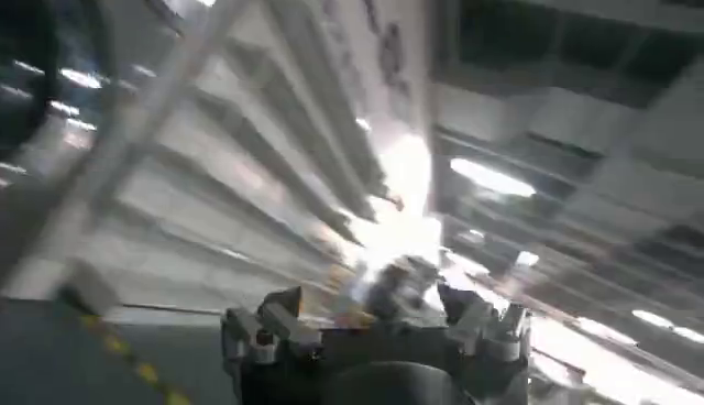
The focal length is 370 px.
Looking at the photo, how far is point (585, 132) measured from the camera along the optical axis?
4.279 metres

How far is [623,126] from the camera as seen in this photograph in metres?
3.886

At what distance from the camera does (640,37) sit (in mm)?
3176

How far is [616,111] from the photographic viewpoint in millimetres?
3779

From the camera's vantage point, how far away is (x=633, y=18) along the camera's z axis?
285.6 centimetres

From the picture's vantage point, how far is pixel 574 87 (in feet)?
13.030

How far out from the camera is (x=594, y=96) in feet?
12.595

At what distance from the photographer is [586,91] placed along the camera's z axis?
389.7 cm
